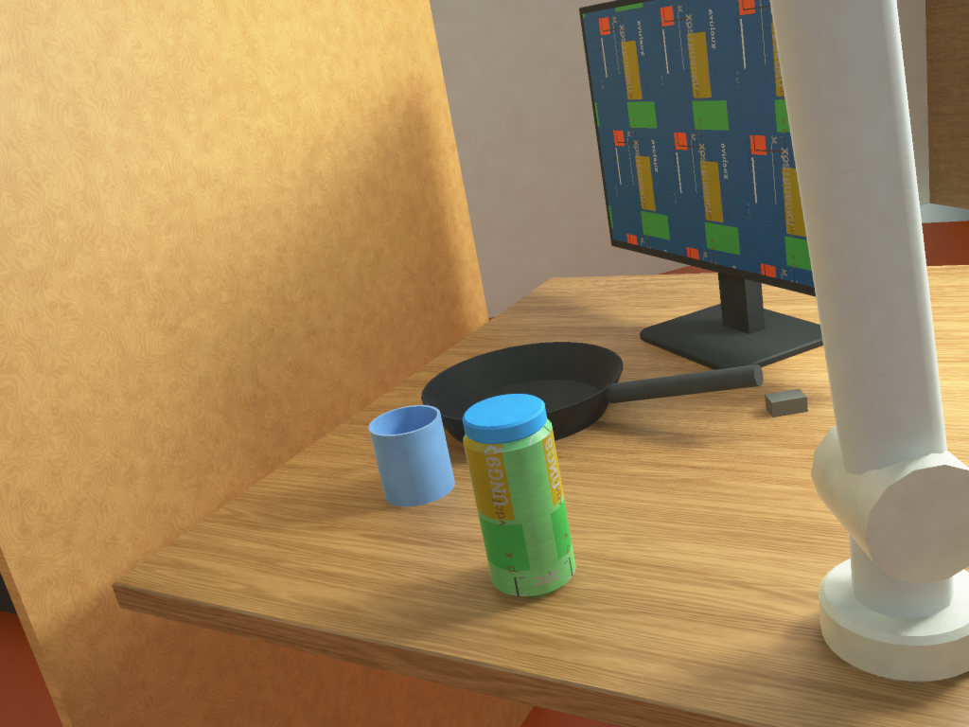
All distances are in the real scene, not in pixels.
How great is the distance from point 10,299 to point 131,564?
34.0 cm

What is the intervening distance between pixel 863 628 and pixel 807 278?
1.770 ft

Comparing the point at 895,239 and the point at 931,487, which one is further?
the point at 931,487

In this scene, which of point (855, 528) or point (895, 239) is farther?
point (855, 528)

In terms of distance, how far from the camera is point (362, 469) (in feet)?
3.430

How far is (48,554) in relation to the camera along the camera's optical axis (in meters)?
1.012

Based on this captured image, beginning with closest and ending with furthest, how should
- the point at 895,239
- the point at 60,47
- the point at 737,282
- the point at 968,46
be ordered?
1. the point at 895,239
2. the point at 60,47
3. the point at 737,282
4. the point at 968,46

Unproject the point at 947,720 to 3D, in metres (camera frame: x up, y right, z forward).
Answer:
(-0.213, 0.276, 0.557)

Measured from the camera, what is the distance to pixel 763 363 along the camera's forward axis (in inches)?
43.82

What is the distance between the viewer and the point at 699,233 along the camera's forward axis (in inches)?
47.95

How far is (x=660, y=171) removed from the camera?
1.259 meters

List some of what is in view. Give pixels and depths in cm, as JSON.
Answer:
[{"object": "monitor", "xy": [702, 166], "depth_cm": 117.0}, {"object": "jar", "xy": [519, 495], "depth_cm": 71.6}]

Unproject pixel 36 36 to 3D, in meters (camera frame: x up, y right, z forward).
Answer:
(0.345, -0.473, 0.988)

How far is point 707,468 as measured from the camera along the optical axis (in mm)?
905

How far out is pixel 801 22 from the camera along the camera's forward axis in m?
0.486

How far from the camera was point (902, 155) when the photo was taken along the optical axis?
1.651ft

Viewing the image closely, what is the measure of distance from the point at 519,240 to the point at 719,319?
343.5 cm

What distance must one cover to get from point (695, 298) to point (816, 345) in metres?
0.296
